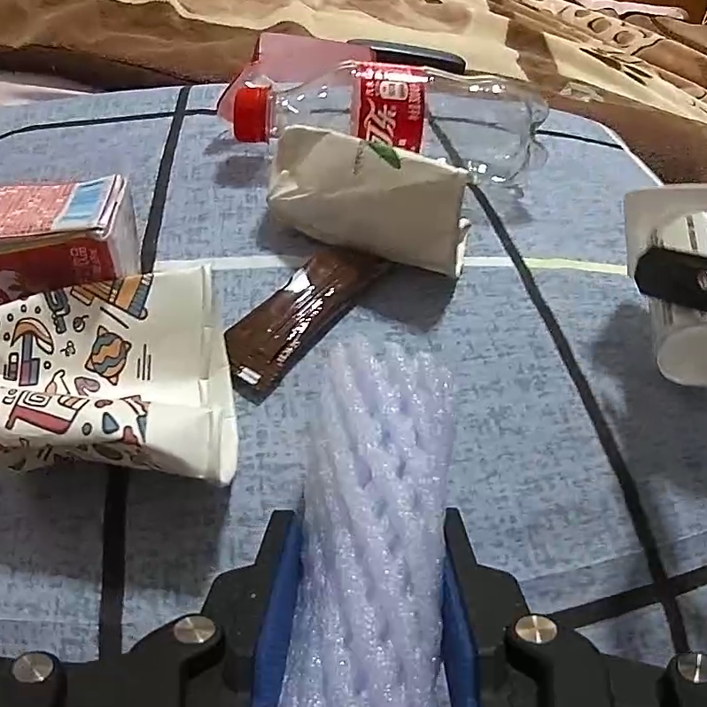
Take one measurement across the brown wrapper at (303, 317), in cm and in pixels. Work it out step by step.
Real size ≈ 2.4 cm
Edges: (276, 291), (323, 337)
Apparent size = sqrt((323 - 276)^2 + (337 - 291)^2) = 66 px
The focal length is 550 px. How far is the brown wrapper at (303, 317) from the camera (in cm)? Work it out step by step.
Depth = focal length * real size / apparent size = 550 * 2.4 / 66 = 20.0 cm
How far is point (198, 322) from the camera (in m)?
0.139
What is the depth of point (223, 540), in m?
0.139
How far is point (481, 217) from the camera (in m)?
0.253
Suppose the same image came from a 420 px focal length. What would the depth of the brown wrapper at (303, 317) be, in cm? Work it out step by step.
Depth = focal length * real size / apparent size = 420 * 2.4 / 66 = 15.3 cm
